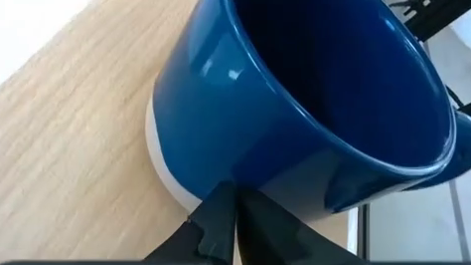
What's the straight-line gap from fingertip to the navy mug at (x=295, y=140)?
about 0.03 m
